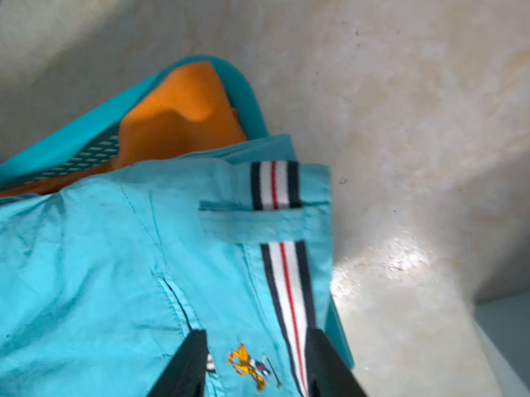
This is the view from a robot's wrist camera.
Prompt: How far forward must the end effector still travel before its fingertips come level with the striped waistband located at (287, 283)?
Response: Around 2.5 cm

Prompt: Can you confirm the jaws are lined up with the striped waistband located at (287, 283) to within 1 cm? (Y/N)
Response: N

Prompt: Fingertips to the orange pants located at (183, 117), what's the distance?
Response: Around 10.6 cm

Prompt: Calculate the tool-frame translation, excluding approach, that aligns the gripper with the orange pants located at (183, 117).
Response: Left 3.3 cm, up 6.1 cm

